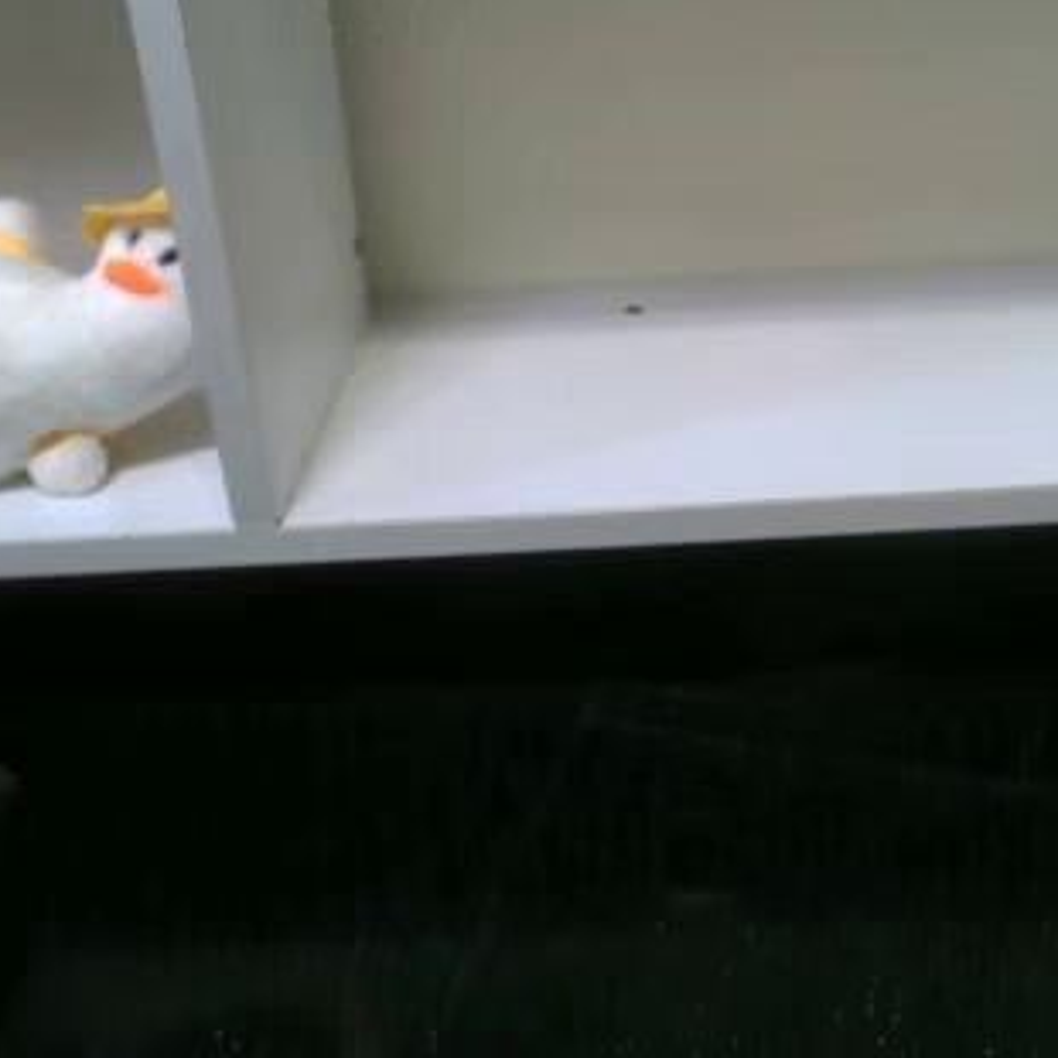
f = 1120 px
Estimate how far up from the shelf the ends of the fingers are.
Around 9.3 cm

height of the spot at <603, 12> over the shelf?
Around 10.6 cm

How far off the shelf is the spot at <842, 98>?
Around 7.0 cm

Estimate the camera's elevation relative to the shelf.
Around 16.9 cm

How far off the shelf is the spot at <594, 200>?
Around 3.5 cm

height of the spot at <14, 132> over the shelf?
Around 8.0 cm

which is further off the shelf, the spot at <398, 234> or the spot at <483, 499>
The spot at <398, 234>

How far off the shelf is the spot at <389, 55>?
Around 9.5 cm

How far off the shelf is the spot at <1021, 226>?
Around 1.5 cm

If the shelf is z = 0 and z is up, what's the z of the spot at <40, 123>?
Around 8.3 cm

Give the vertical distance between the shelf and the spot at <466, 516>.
Around 0.0 cm

